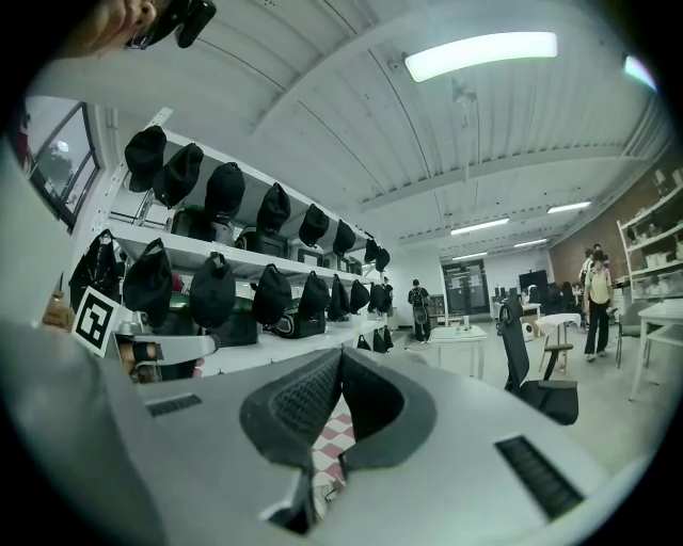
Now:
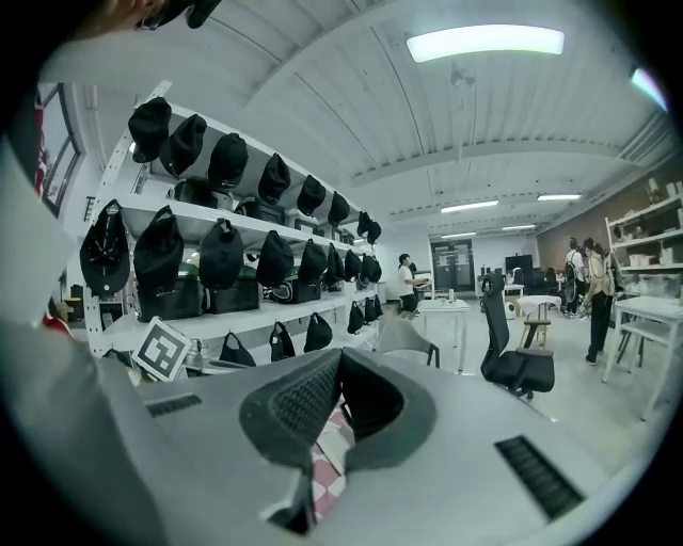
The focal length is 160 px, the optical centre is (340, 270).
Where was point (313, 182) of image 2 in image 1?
[316, 212]
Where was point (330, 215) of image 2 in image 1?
[335, 245]
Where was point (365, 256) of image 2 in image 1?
[373, 285]
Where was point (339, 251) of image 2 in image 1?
[345, 282]
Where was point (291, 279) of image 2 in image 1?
[293, 313]
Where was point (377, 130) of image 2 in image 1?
[382, 155]
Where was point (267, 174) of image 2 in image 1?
[265, 205]
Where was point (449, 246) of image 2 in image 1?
[461, 268]
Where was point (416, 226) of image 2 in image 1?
[427, 249]
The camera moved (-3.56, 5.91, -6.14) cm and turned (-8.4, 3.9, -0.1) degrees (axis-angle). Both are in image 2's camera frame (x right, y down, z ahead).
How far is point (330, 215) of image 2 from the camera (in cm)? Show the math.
Match in image 1: (335, 245)
Lens distortion: small
Corrected for the turn = (335, 245) rotated by (8.4, -3.9, 0.1) degrees = (324, 220)
Disparity in x = 324 - 330 = -6 px, too small to triangulate
Estimated depth: about 110.5 cm
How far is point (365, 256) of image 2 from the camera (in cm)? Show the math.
Match in image 1: (373, 285)
Lens distortion: small
Corrected for the turn = (373, 285) rotated by (8.4, -3.9, 0.1) degrees = (362, 261)
Disparity in y = 261 - 256 = 5 px, too small to triangulate
Estimated depth: about 145.5 cm
